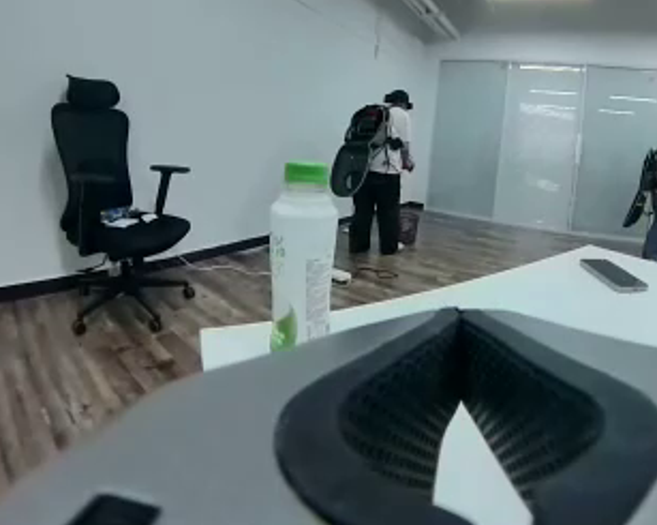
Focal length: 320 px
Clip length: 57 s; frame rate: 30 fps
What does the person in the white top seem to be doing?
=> Standing with their back to the camera
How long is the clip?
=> 57 s
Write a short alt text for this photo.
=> A wide view of an office room with furniture, a white table and a person wearing a backpack.
Range to the bottle located at (300, 260)? Report lengths in feet.
=> 1 foot
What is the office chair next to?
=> The white wall
